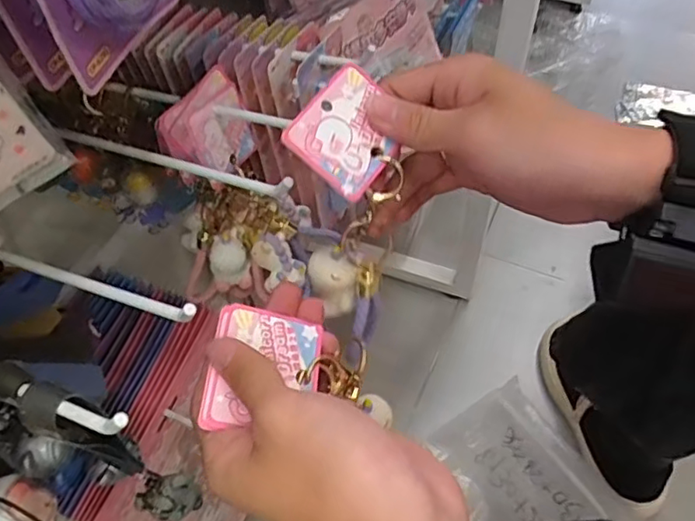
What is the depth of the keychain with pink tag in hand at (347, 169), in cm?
32.5
